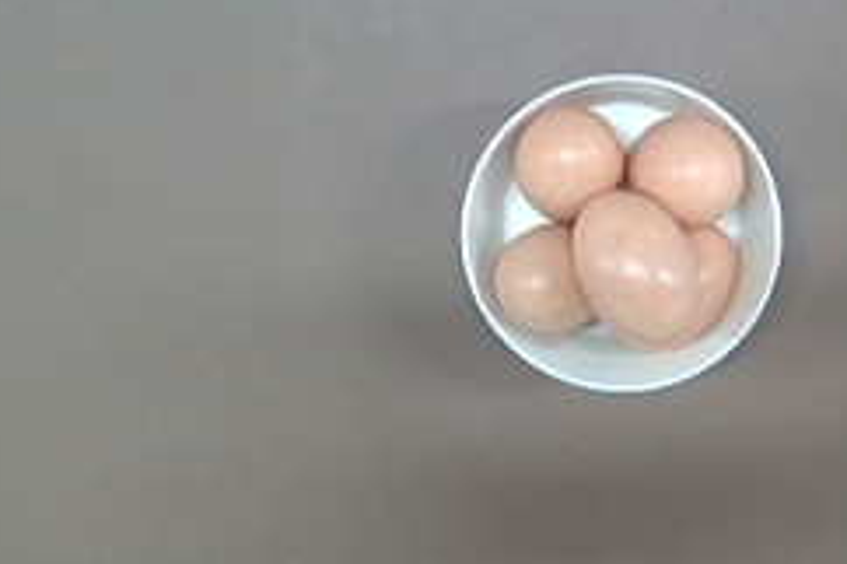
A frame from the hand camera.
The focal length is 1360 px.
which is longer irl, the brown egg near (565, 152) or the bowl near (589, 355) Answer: bowl
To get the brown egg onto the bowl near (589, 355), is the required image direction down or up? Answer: down
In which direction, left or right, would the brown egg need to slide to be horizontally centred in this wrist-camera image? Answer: left
